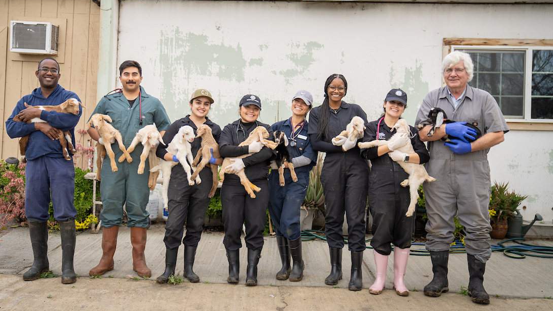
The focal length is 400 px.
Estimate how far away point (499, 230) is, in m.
5.75
